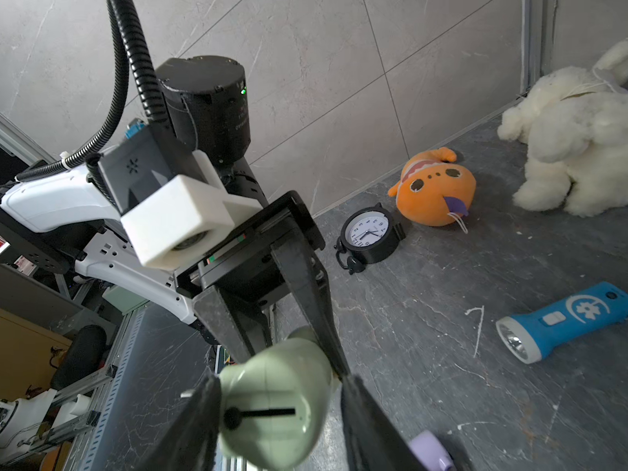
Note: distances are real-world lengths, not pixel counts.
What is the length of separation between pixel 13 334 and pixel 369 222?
8.264 ft

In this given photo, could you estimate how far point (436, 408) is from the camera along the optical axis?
1.122 feet

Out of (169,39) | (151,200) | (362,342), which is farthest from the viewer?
(169,39)

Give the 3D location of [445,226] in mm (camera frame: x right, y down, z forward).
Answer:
(227, -14, 492)

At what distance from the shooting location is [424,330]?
40.3cm

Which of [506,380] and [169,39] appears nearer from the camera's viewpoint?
[506,380]

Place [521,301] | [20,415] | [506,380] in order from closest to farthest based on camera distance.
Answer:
1. [506,380]
2. [521,301]
3. [20,415]

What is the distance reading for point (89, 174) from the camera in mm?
230

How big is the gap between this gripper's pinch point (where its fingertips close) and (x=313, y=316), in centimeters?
4.7

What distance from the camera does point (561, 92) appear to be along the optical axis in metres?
0.433

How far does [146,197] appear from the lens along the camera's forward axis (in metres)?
0.089

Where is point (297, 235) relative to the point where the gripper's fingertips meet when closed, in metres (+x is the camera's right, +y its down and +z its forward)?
(0.000, -0.051, 0.060)

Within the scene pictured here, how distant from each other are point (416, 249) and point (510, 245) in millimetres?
128

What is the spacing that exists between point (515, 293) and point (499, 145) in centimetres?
30.0

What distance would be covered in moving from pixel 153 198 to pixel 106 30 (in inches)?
22.76

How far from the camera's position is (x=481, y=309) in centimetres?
38.7

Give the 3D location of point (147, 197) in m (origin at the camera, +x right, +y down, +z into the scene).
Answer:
(-0.061, -0.013, 0.089)

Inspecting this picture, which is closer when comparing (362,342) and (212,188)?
(212,188)

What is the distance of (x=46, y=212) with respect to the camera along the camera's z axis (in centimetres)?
27.0

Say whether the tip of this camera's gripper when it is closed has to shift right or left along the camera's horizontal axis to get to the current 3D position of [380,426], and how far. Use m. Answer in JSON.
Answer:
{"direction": "right", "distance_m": 0.027}

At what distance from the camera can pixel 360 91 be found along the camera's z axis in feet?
1.966

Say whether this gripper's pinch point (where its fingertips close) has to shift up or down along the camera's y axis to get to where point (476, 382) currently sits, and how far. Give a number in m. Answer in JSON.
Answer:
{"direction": "down", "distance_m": 0.115}

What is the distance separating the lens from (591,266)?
14.36 inches

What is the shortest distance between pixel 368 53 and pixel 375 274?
0.419 m

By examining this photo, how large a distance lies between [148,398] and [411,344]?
575 millimetres

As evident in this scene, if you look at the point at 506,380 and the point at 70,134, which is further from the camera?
the point at 70,134

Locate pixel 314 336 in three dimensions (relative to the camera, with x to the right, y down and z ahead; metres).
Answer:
(0.000, 0.049, 0.138)
